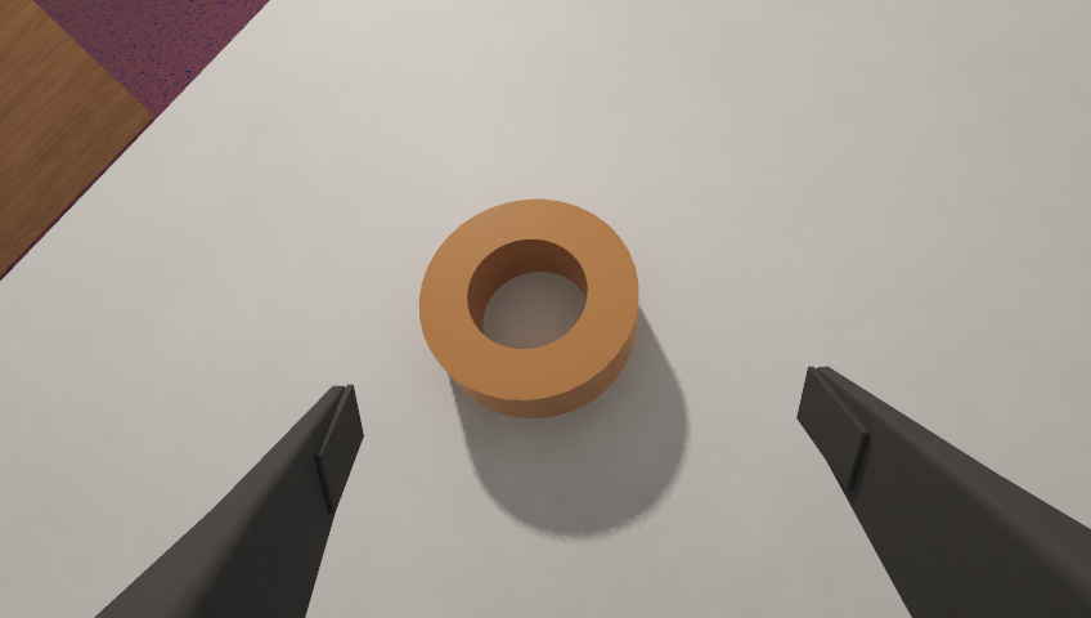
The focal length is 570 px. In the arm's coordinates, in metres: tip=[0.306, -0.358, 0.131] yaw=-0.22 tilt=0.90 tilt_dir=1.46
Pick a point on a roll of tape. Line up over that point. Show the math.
Roll of tape: at (511, 255)
Where the gripper would land if lowered vertically: (592, 441)
Offset right in the image ~ -0.019 m
Offset up in the image ~ 0.051 m
Image right, in the arm's axes = (cos(yaw), sin(yaw)) = (cos(-0.22), sin(-0.22)) = (0.976, -0.218)
Image up, in the arm's axes = (-sin(yaw), cos(yaw)) = (0.218, 0.976)
Move = offset right * image right + offset up * image up = -0.019 * (0.976, -0.218) + 0.051 * (0.218, 0.976) = (-0.007, 0.054) m
Target = tip + move = (0.306, -0.358) + (-0.007, 0.054) = (0.299, -0.304) m
Distance to move = sqrt((-0.007)**2 + 0.054**2) = 0.054 m
Already lined up (within 0.02 m)? 0.054 >= 0.02, so no
